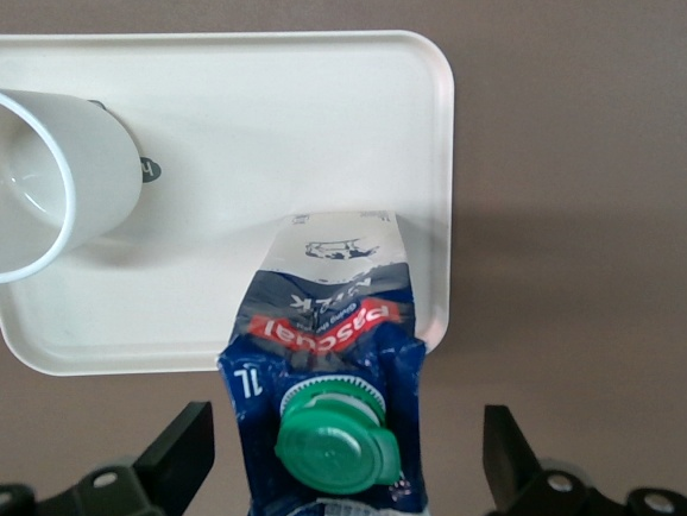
| the cream tray at 297,105 depth along approach from fingertips | 14.4 cm |
| Wrist camera up/down from the tool axis toward the cream tray at 297,105 | Up |
| distance, fingertips to the milk at 331,421 | 4.3 cm |
| sideways alignment to the cream tray at 297,105 | 4.2 cm left |
